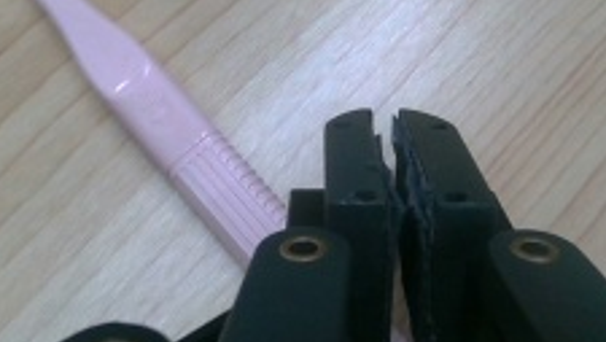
1. i need the depth for the point at <141, 95>
Round it. Use a full sentence.
The photo places the point at <141, 95> at a depth of 12 centimeters.
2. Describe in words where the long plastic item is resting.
The long plastic item is lying on a wood-grain surface.
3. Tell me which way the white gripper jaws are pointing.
The gripper jaws are black, not white, and they point toward the top of the photo.
4. For point <346, 106> and point <464, 305>, whose distance to the camera is larger? Use a full sentence.
Between point <464, 305> and point <346, 106>, the one that lies farther from the camera is point <346, 106>.
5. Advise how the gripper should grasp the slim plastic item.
Gently, across its narrow width
